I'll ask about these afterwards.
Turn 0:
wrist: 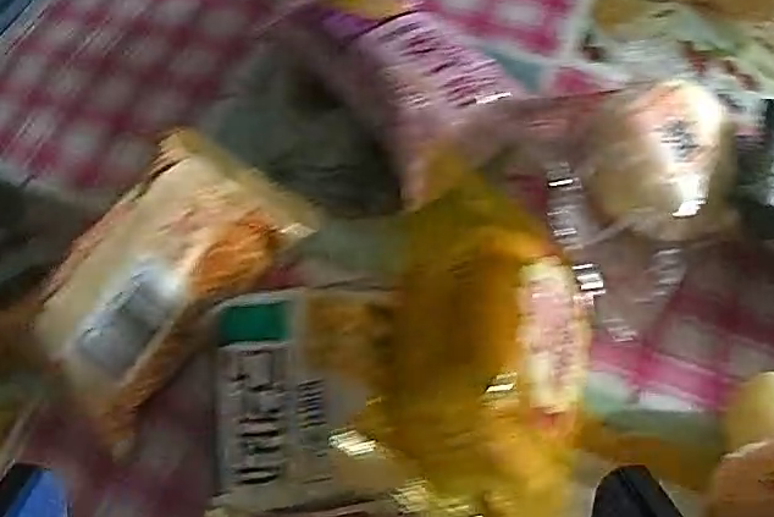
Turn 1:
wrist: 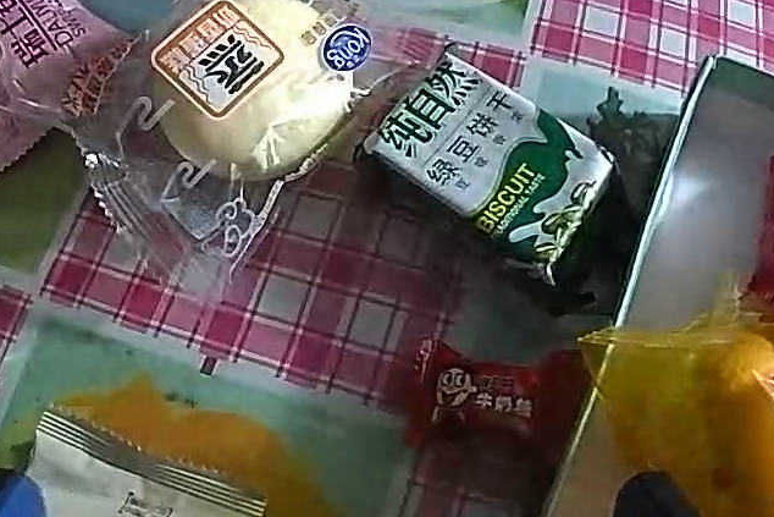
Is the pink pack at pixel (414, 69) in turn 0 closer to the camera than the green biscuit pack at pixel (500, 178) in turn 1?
No

